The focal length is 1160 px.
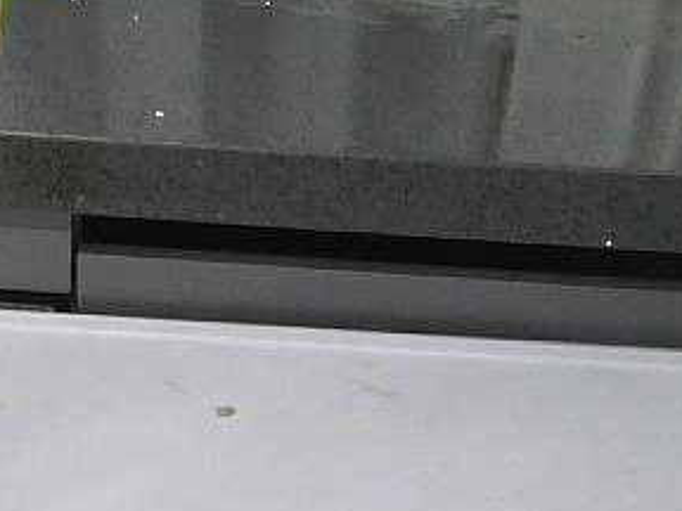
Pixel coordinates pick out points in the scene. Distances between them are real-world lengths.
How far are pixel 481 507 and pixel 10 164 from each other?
271 mm

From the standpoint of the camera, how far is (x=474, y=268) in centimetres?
61.1

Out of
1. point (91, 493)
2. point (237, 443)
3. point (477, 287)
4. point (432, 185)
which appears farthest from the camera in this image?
point (477, 287)

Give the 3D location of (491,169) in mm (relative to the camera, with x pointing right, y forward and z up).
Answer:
(70, 563, 40)

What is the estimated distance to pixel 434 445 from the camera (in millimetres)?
502

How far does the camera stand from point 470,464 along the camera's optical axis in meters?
0.49

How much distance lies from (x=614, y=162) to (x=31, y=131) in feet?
0.92

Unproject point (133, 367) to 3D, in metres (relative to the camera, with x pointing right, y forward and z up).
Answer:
(-0.097, 0.538, -0.053)

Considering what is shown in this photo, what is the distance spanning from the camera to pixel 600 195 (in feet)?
1.87

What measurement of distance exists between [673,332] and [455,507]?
0.21m

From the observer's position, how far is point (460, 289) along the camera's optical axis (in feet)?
1.98

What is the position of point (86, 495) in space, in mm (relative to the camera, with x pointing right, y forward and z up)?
(-98, 440, -93)

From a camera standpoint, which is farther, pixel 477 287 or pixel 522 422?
pixel 477 287

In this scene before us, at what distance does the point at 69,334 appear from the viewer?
565 millimetres

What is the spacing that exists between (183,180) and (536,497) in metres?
0.22

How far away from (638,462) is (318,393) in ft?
0.46

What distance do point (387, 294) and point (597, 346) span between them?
108 mm

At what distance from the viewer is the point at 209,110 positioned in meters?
0.61

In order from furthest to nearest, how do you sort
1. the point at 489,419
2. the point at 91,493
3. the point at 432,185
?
the point at 432,185, the point at 489,419, the point at 91,493

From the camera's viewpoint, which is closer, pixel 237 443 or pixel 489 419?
pixel 237 443

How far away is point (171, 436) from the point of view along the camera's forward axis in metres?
0.49

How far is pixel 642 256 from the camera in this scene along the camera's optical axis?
2.022 feet

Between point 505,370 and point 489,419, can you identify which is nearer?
point 489,419
